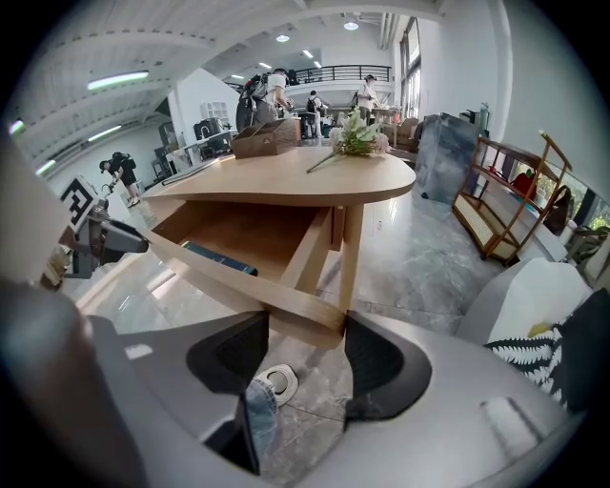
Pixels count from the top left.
1. what depth is the surface at <231, 188> at
Use cm.
19.7
2. The point at <269, 137> — depth? Use cm.
37.6
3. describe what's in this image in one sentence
A gripper's two dark-tipped jaws are in front of a light wood table with an open drawer, in a bright white-walled room with several people in the background.
4. How long would a straight line from the surface at <213, 235> to the point at <269, 137> be? Use cm.
35.2
5. Please report the distance between the lens and the surface at <199, 195>. Use cm.
21.1
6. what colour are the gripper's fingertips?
Black
